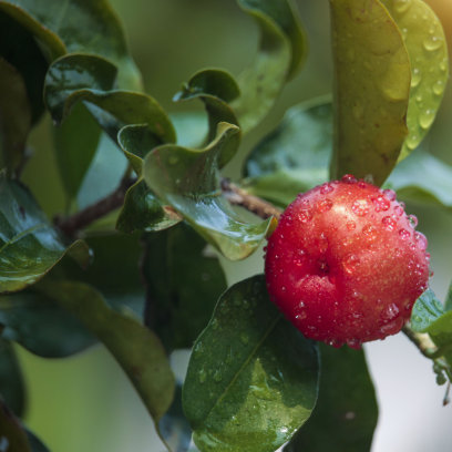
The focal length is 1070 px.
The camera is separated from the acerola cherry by 0.132 meters.
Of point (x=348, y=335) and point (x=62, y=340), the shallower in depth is point (x=348, y=335).
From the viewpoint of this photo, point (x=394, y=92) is 0.137 meters away.
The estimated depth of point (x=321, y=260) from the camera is 0.134 meters.
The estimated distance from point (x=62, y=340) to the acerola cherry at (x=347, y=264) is 0.061 meters.
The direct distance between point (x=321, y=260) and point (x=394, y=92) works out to 0.023 meters.
